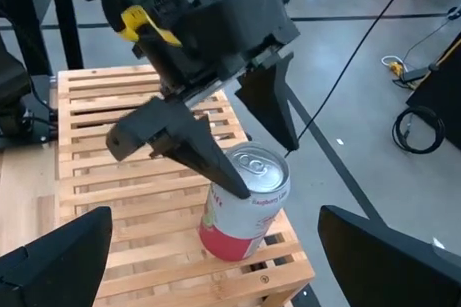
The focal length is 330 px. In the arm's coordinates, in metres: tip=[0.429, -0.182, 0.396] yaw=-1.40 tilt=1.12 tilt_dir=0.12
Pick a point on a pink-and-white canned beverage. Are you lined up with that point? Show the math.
Pink-and-white canned beverage: at (236, 225)
Spot straight below the gripper: below the picture
Offset right in the picture ≈ 0.046 m
Offset up in the picture ≈ 0.095 m
Picture right, in the arm's axes = (cos(yaw), sin(yaw)) = (cos(-1.40), sin(-1.40)) = (0.170, -0.985)
Picture up, in the arm's axes = (-sin(yaw), cos(yaw)) = (0.985, 0.170)
Move = offset right × picture right + offset up × picture up = 0.046 × (0.170, -0.985) + 0.095 × (0.985, 0.170) = (0.101, -0.029) m
Goal = tip + move = (0.429, -0.182) + (0.101, -0.029) = (0.530, -0.211) m
Distance to move = √(0.101² + (-0.029)²) = 0.105 m
Lined up (within 0.02 m)? 0.105 ≥ 0.02, so no
